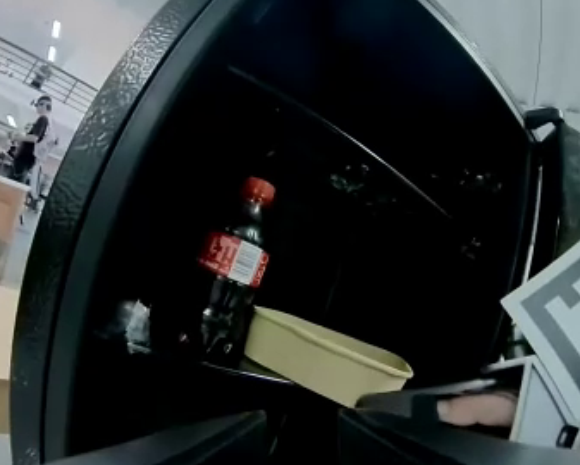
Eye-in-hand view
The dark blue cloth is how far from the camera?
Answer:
not in view
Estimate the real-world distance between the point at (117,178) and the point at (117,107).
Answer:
0.032m
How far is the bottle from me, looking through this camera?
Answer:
0.197m
